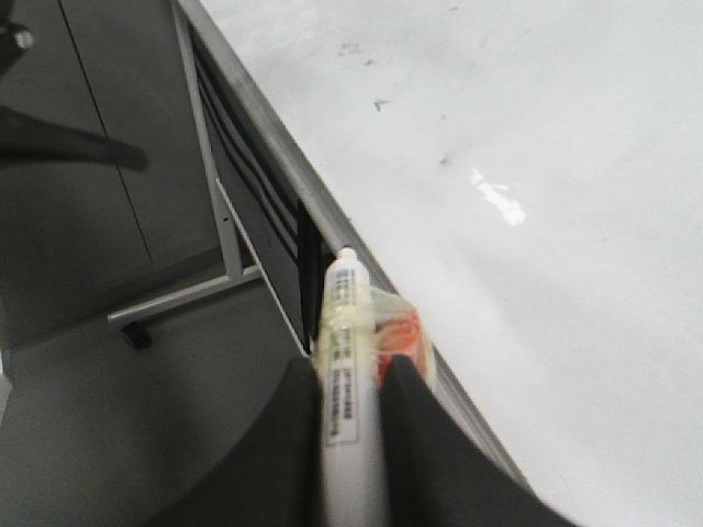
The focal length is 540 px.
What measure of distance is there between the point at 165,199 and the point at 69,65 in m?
0.342

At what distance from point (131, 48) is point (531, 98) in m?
0.793

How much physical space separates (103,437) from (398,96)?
115.1 cm

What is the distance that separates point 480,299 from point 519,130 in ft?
0.290

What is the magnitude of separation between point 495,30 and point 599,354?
18.0cm

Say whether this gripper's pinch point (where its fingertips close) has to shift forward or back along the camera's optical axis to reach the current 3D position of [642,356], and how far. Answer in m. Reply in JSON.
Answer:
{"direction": "forward", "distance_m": 0.100}

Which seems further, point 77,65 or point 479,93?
point 77,65

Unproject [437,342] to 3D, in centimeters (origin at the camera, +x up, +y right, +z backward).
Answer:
(-4.7, 4.3, -28.0)

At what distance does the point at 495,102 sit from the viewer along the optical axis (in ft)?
0.943

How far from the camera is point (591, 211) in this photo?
243 mm

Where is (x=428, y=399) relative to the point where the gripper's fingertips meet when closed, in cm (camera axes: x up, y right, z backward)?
(0.7, 1.2, 2.5)

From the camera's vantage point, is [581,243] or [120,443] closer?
[581,243]

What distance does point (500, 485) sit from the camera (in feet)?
0.225

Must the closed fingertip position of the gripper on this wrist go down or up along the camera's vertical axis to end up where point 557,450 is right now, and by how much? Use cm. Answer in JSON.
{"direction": "down", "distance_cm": 5.3}

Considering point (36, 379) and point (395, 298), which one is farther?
point (36, 379)

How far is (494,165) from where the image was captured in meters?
0.280

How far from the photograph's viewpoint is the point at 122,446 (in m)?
1.179

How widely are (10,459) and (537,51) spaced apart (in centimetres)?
133.7

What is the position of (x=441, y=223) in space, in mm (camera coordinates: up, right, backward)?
(16, 47, -295)

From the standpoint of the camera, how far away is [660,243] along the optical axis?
22.2cm

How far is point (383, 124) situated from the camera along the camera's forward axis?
33.8cm

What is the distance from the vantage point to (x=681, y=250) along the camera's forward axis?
0.216 meters

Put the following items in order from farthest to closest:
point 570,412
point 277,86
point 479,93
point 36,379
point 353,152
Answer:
point 36,379 > point 277,86 > point 353,152 > point 479,93 > point 570,412

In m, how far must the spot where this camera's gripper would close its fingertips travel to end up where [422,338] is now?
0.027

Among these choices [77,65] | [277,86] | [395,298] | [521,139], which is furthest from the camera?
[77,65]

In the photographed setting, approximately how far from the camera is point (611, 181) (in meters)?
0.240

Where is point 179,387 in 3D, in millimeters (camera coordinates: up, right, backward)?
(-316, -412, -1263)
